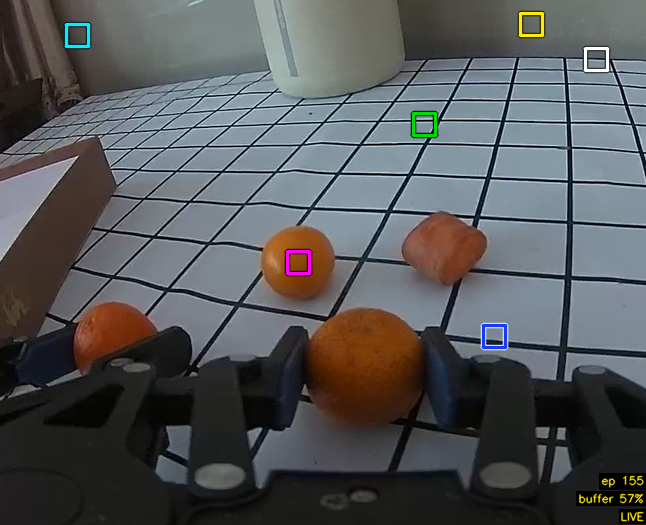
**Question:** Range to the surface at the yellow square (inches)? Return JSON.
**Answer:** {"answer_in": 16.4}

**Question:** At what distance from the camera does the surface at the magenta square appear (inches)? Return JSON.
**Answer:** {"answer_in": 8.0}

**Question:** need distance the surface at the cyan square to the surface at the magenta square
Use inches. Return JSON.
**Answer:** {"answer_in": 29.5}

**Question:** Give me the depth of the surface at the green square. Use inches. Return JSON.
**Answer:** {"answer_in": 13.2}

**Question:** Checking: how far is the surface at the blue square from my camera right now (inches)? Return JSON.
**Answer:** {"answer_in": 6.9}

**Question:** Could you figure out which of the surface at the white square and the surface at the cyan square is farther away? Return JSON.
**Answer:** {"answer": "surface at the cyan square"}

